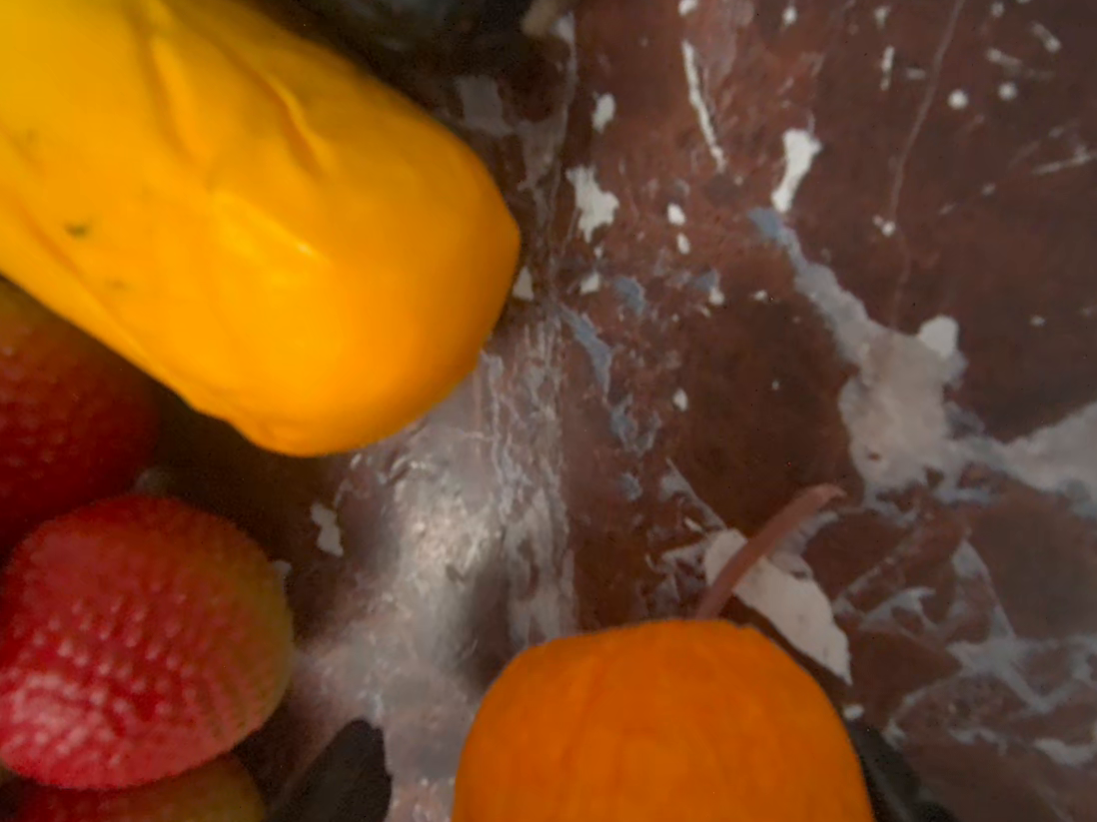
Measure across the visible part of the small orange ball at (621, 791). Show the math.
True size ≈ 4.4 cm
Edges: (456, 791), (866, 791)
Size in pixels = 866 - 456 = 410 px
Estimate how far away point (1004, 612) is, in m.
0.095
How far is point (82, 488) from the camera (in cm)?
9.3
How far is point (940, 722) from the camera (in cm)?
9.9
